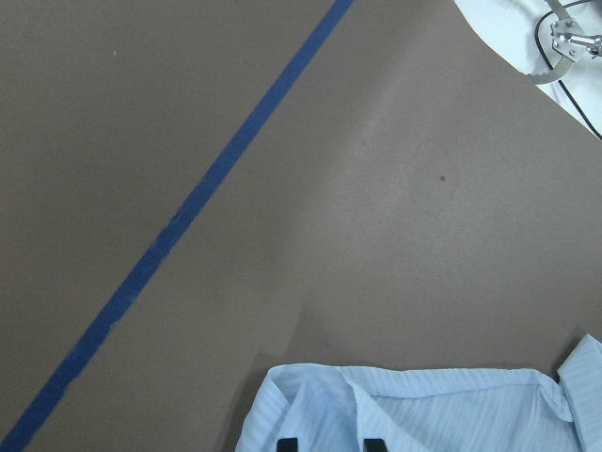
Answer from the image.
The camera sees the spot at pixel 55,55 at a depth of 23.5cm.
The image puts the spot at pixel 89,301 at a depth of 21.6cm.
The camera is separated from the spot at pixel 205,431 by 22.0cm.
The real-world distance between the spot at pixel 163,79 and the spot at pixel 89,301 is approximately 12.8cm.
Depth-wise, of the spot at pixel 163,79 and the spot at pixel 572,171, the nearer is the spot at pixel 163,79.
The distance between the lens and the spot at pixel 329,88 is 28.1cm.
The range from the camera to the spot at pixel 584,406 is 29.0cm.
